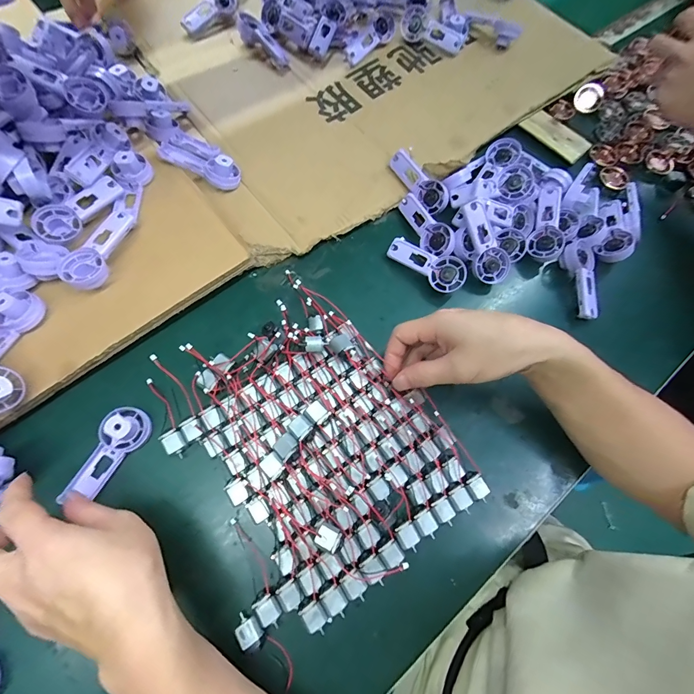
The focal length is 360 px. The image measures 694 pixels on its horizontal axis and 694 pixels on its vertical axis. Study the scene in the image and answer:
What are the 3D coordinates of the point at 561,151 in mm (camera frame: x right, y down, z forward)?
(291, -264, 491)

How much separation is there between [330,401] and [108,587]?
208 millimetres

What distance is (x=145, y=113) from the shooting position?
1.420ft

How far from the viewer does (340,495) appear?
325 millimetres

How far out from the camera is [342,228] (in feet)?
1.41

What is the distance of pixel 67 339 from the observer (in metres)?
0.35

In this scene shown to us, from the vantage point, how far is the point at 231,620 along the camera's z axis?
307 mm

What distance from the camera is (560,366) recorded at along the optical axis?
0.954ft

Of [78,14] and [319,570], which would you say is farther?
[78,14]

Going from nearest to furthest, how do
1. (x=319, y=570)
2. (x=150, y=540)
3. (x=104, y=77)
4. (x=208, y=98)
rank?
1. (x=150, y=540)
2. (x=319, y=570)
3. (x=104, y=77)
4. (x=208, y=98)

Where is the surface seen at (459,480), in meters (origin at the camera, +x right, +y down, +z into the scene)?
(0.106, 0.125, 0.340)

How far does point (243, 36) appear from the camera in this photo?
0.52 m

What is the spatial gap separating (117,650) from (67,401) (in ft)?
0.74

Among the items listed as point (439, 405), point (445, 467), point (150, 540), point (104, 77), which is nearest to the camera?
point (150, 540)

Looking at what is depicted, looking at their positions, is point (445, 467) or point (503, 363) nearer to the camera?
point (503, 363)

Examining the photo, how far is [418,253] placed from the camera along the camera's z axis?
413mm

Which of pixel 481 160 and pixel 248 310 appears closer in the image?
pixel 248 310

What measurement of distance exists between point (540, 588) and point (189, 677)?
0.977 ft

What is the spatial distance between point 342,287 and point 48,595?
34.9 cm

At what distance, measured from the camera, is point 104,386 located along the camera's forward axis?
35.9 centimetres

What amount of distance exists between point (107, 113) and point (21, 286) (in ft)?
0.75

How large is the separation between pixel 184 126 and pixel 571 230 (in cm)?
50.6

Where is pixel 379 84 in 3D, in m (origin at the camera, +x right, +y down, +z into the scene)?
(0.046, -0.369, 0.510)
